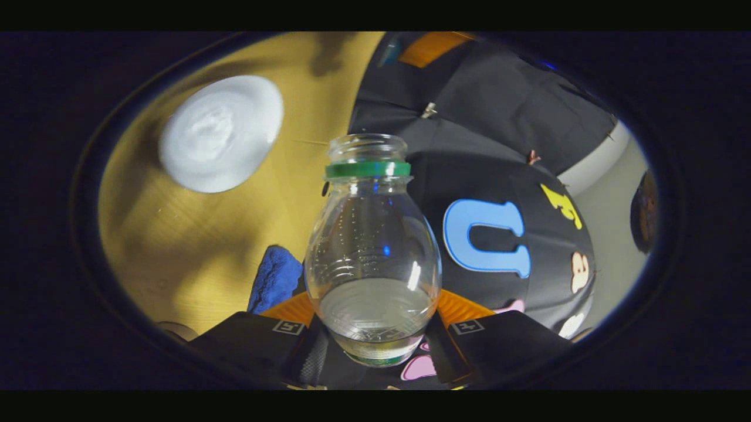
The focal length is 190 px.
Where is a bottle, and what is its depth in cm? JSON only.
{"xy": [373, 258], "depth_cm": 7.1}
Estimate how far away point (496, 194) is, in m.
0.47
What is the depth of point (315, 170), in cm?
27.1
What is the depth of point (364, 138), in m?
0.07
